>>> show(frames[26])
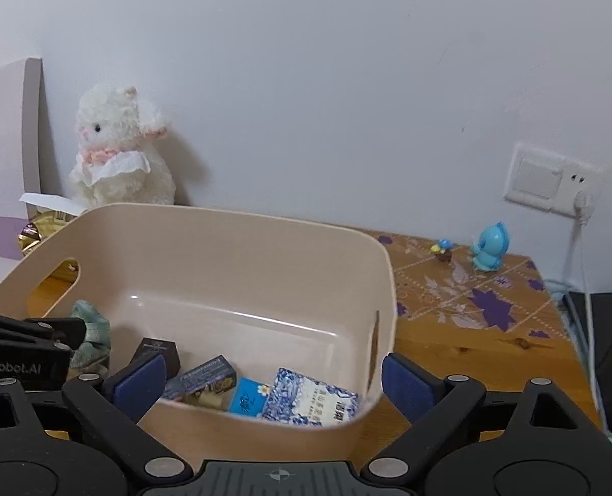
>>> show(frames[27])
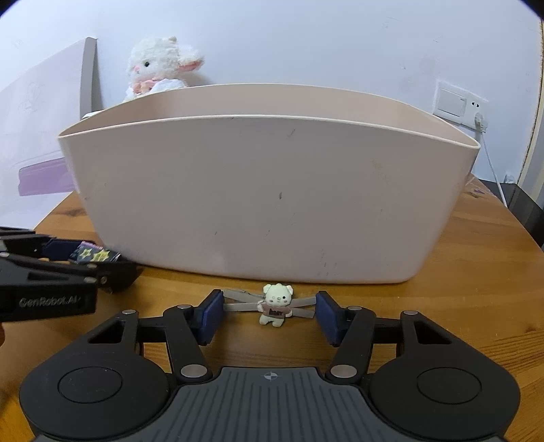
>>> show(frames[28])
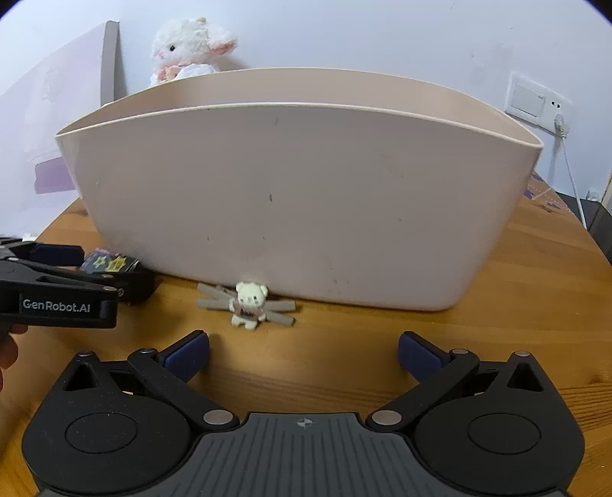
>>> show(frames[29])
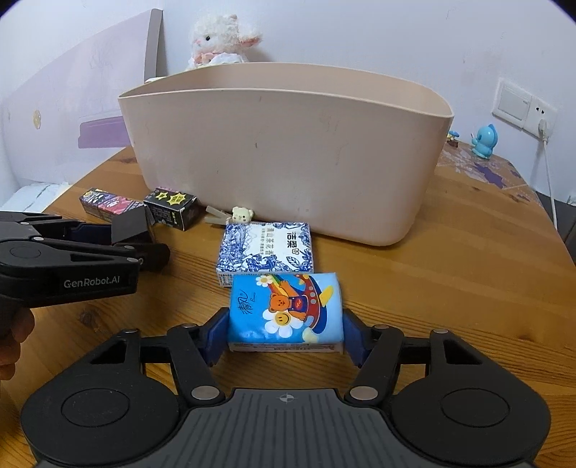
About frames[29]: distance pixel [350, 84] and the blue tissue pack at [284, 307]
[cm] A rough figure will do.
29 cm

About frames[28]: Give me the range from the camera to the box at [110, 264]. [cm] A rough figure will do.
17 cm

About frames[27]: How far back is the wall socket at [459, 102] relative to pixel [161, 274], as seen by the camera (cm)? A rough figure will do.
21 cm

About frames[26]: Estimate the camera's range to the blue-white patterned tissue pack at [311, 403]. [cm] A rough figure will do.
25 cm

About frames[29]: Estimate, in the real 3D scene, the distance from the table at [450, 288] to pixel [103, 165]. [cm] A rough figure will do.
49 cm

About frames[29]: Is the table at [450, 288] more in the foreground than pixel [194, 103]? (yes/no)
No

